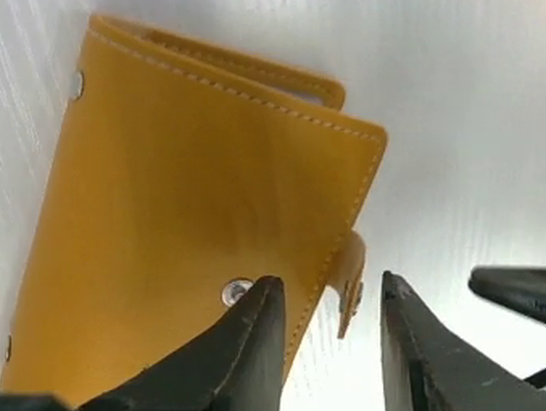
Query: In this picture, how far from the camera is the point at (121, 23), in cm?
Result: 15.2 cm
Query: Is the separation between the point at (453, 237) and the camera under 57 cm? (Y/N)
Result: Y
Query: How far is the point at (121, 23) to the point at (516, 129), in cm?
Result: 14.4 cm
